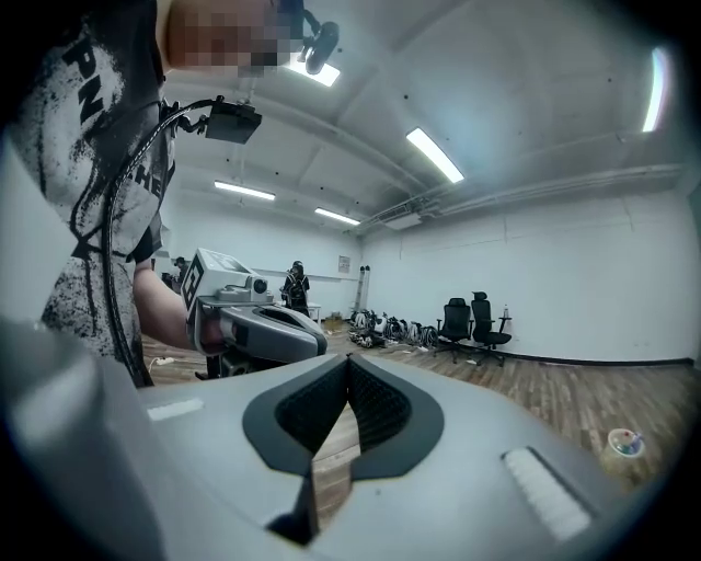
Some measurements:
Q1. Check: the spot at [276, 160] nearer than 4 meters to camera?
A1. yes

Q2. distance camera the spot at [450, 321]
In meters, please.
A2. 2.951 meters

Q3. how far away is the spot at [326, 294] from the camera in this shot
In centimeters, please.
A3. 541.2 centimeters

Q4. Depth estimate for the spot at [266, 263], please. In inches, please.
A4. 174.1 inches

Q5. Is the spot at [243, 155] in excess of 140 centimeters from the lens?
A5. yes

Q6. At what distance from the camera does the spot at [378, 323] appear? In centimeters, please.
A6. 424.3 centimeters

